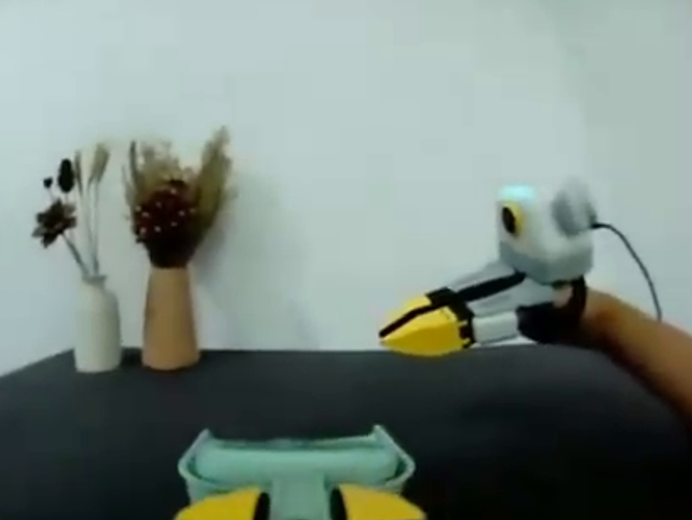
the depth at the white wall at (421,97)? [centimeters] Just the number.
66.6
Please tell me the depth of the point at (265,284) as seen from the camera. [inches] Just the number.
23.9
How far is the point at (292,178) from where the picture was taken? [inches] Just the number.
24.4
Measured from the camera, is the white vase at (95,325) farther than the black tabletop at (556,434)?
Yep.
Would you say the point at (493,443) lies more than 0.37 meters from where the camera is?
Nope.
